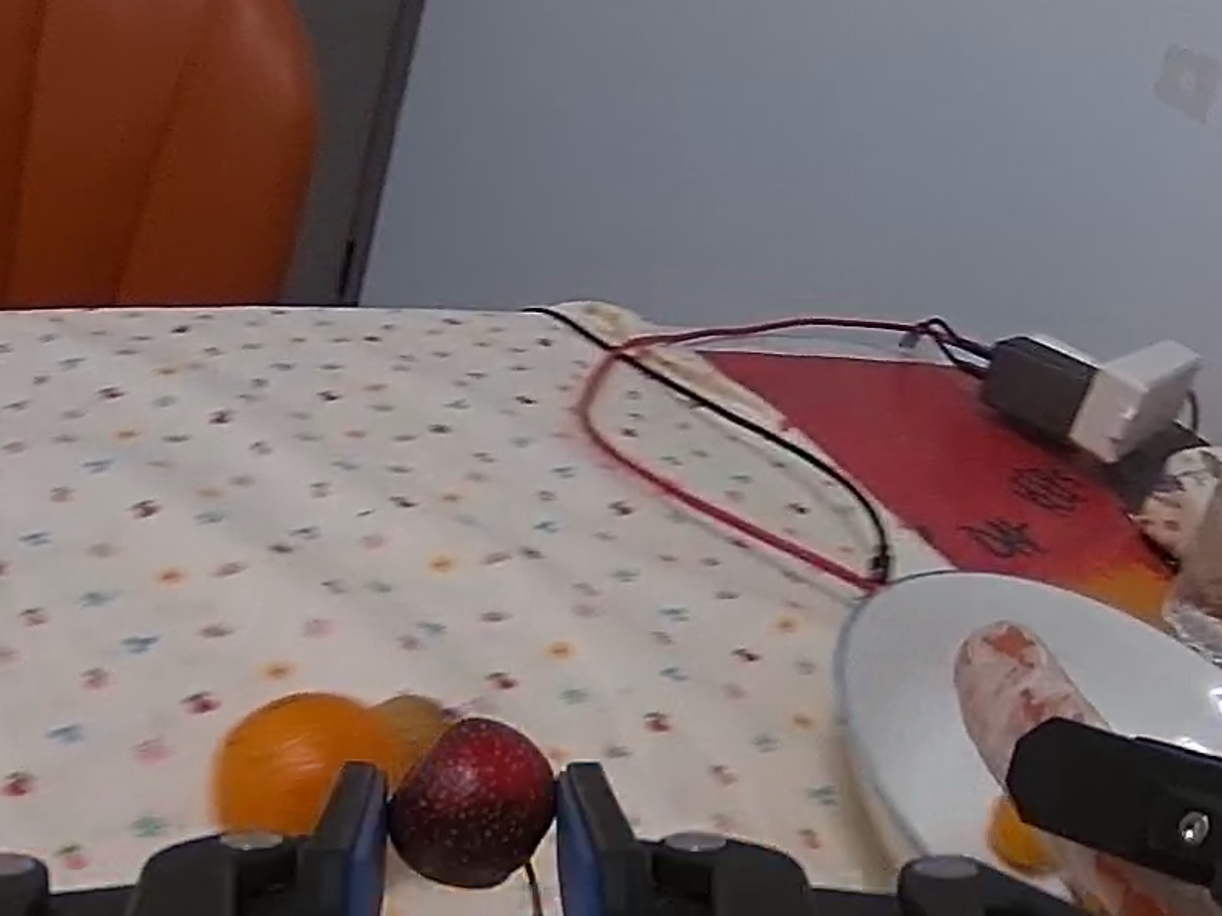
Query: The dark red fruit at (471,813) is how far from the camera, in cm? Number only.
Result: 14.6
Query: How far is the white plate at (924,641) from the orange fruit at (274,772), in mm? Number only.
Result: 219
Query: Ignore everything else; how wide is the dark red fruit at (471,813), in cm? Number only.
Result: 1.9
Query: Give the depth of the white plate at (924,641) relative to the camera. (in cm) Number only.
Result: 34.8
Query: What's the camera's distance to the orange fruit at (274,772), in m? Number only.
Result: 0.233
